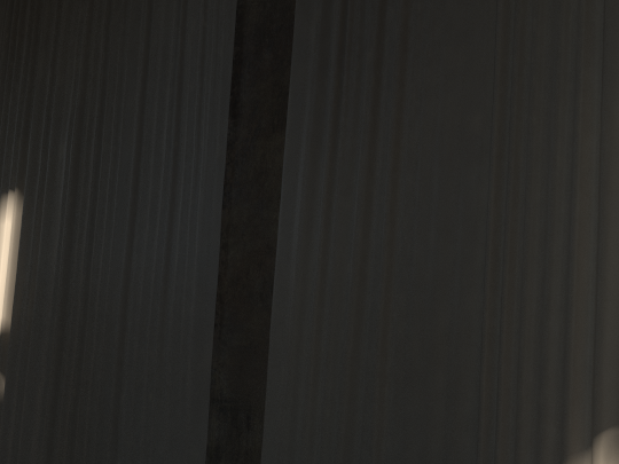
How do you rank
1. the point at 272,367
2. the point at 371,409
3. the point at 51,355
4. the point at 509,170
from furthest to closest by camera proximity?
the point at 51,355 → the point at 272,367 → the point at 371,409 → the point at 509,170

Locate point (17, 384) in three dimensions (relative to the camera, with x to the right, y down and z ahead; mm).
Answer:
(-3810, 1999, 13183)

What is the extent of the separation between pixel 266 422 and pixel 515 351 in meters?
2.90

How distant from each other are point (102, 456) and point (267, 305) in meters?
3.03

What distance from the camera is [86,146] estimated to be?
1303cm

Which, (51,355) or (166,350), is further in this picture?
(51,355)

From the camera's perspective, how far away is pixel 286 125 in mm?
10690

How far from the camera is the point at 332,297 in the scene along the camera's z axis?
9493 mm

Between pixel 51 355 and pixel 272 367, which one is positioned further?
pixel 51 355

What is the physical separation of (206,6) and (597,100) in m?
5.33

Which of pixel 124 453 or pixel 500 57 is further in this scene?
pixel 124 453

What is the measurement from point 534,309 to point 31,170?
8256 mm

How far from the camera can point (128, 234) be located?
11977 millimetres

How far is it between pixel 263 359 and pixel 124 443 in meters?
2.31

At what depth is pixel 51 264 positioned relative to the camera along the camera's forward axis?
13.2m

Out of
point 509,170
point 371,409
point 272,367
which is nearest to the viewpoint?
point 509,170

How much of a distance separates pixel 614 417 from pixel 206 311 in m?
4.91

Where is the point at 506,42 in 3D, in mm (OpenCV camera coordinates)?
(1676, -1603, 8656)

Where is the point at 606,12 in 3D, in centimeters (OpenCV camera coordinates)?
(234, -172, 798)

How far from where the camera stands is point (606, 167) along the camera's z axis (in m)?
7.71

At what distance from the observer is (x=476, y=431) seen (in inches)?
323

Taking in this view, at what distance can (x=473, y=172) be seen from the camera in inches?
340

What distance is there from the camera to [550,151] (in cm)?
812
